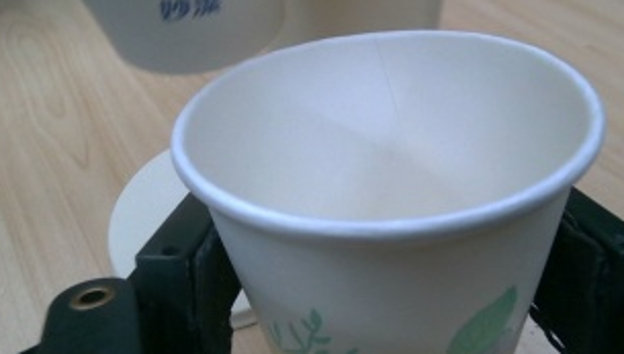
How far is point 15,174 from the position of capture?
0.241 m

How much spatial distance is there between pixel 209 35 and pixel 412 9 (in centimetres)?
5.7

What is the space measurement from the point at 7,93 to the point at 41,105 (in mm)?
30

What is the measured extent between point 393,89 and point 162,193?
5.82 inches

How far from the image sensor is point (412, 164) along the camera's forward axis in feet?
0.319

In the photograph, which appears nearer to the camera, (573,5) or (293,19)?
(293,19)

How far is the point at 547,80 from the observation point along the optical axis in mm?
72

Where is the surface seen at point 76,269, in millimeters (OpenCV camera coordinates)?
(-103, 40, 203)

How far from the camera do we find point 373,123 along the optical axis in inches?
3.82

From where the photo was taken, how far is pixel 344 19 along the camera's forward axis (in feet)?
0.492

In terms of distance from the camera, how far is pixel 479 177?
8.8cm

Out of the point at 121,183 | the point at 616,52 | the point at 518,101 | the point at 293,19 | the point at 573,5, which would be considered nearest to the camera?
the point at 518,101

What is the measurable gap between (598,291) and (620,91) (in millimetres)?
237

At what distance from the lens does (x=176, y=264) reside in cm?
6.8

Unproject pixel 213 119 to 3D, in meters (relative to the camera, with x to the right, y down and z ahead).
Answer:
(-0.017, -0.010, 0.079)

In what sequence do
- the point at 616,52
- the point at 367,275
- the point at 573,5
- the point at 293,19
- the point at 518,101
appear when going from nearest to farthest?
1. the point at 367,275
2. the point at 518,101
3. the point at 293,19
4. the point at 616,52
5. the point at 573,5

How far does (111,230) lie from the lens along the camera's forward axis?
201 mm

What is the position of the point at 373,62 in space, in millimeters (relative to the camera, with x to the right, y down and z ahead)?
(13, -24, 93)

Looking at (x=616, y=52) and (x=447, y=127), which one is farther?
(x=616, y=52)

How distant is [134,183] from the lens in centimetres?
21.7

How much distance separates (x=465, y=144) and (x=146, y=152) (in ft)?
0.640

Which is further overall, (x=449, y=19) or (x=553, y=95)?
(x=449, y=19)

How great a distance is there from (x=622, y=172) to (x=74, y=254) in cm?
26.5
